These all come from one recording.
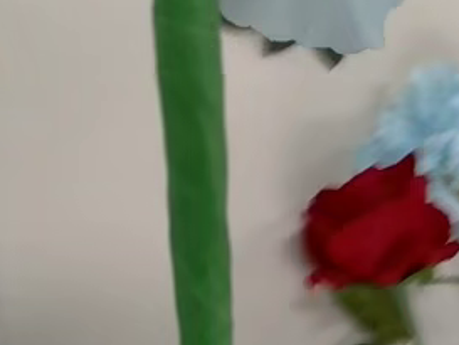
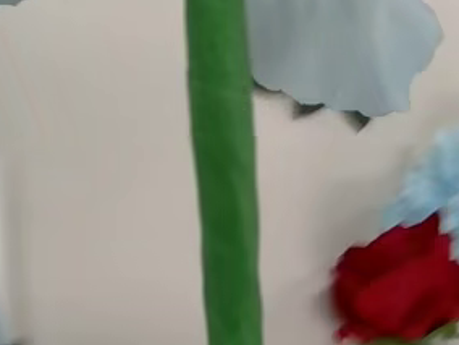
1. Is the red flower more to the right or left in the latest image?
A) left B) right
B)
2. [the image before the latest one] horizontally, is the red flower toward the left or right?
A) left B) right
B)
